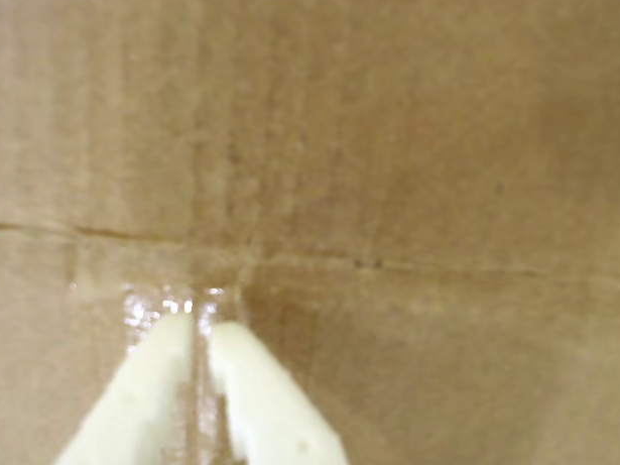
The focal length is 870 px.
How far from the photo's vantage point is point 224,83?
0.102m

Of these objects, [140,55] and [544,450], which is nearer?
[140,55]

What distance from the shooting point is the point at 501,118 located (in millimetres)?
108

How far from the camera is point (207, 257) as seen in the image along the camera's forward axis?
0.358 ft

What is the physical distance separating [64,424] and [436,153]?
0.060 metres

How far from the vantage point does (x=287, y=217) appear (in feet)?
0.356

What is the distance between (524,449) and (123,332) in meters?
0.059

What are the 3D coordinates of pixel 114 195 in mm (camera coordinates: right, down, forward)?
(-23, -5, 105)

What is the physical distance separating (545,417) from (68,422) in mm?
66

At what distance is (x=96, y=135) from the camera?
10.2 cm

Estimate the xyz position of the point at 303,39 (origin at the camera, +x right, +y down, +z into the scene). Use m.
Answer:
(-0.001, -0.023, 0.101)

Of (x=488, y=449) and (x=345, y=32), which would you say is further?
(x=488, y=449)

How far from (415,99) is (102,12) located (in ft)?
0.124

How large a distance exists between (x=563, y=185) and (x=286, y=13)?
0.137 feet

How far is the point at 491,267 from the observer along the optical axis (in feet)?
0.376

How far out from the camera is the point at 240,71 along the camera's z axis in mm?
102

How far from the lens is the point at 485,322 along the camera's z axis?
4.63 inches

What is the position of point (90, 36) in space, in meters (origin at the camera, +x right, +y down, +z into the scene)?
(-0.025, -0.022, 0.098)

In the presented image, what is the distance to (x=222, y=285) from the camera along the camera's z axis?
11.1 centimetres
